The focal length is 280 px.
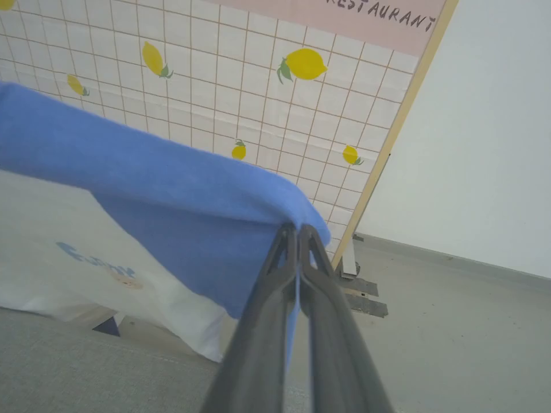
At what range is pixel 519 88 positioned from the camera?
0.607 m

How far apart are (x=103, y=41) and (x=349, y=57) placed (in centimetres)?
44.2

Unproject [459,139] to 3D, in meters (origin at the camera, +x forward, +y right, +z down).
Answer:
(0.692, 0.465, -0.169)

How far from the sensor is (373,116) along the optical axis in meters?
0.518

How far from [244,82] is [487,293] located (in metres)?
1.030

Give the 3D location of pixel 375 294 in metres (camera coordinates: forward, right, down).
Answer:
(0.838, 0.301, 0.265)

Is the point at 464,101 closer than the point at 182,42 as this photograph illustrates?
No

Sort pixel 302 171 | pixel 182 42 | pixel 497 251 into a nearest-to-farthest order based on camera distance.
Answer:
1. pixel 182 42
2. pixel 302 171
3. pixel 497 251

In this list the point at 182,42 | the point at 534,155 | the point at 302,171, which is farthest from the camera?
the point at 534,155

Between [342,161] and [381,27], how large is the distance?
24.0 centimetres

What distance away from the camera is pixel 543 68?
1.896 feet

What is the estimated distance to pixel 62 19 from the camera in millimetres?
499

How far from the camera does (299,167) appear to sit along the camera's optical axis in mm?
599

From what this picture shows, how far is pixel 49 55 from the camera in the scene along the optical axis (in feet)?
1.772

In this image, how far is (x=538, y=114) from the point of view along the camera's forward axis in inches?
24.82

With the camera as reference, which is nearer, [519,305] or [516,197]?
[516,197]

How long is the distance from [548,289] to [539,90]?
2.469 ft

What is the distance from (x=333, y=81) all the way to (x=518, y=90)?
471 mm

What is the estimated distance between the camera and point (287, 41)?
1.545 ft

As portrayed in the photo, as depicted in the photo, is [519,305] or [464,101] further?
[519,305]

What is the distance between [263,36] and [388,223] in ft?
2.111

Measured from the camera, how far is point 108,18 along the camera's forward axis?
0.489 metres

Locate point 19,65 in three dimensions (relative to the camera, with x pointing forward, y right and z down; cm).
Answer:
(56.0, -51.2, -28.2)
